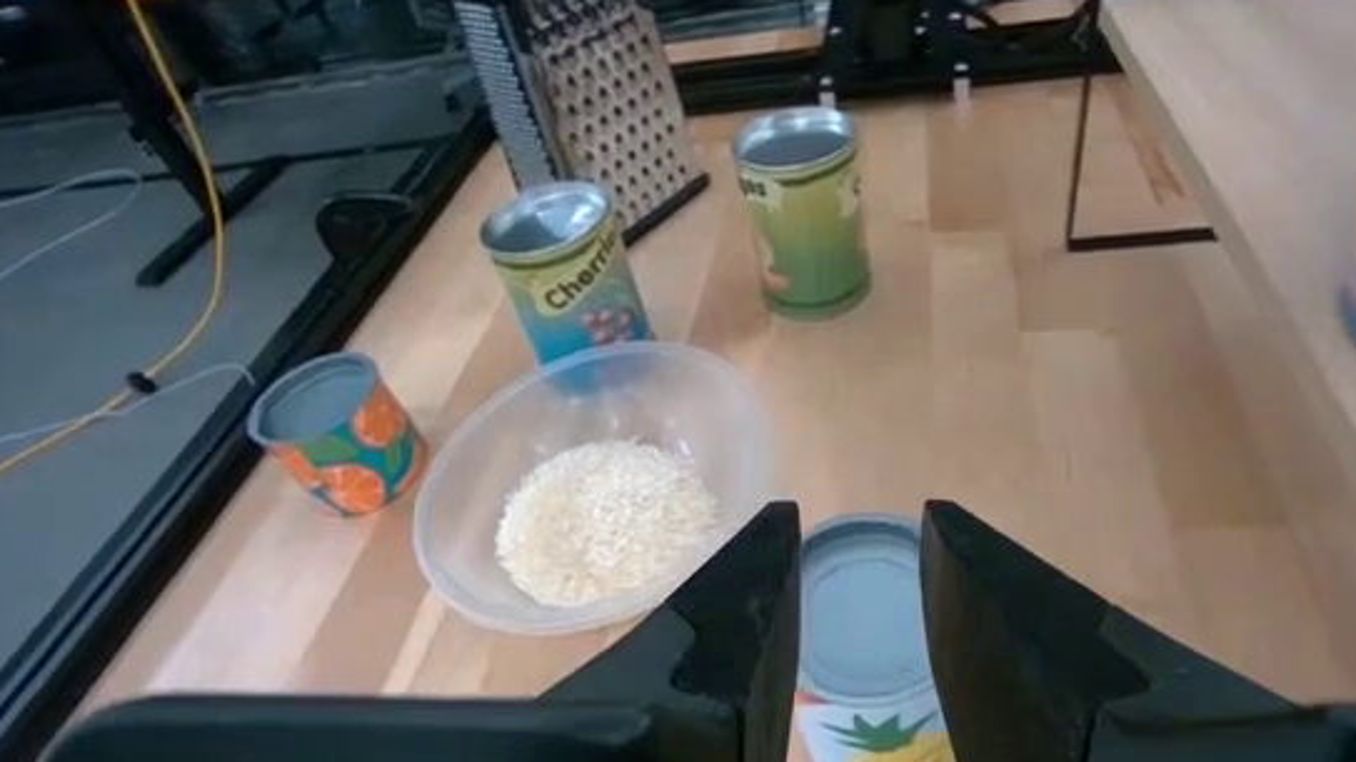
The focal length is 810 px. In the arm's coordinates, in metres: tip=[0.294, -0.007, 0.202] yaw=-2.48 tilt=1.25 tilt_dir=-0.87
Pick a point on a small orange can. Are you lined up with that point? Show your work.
Small orange can: pixel (338, 428)
Going straight down, the gripper lands: below the image
Offset right in the image ≈ -0.246 m
Offset up in the image ≈ 0.217 m
Image right, in the arm's axes = (cos(yaw), sin(yaw)) = (cos(-2.48), sin(-2.48)) = (-0.789, -0.614)
Image up, in the arm's axes = (-sin(yaw), cos(yaw)) = (0.614, -0.789)
Move = offset right × image right + offset up × image up = -0.246 × (-0.789, -0.614) + 0.217 × (0.614, -0.789) = (0.327, -0.020) m
Target = tip + move = (0.294, -0.007) + (0.327, -0.020) = (0.621, -0.027) m
Distance to move = √(0.327² + (-0.020)²) = 0.328 m
Lined up (within 0.02 m)? 0.328 ≥ 0.02, so no
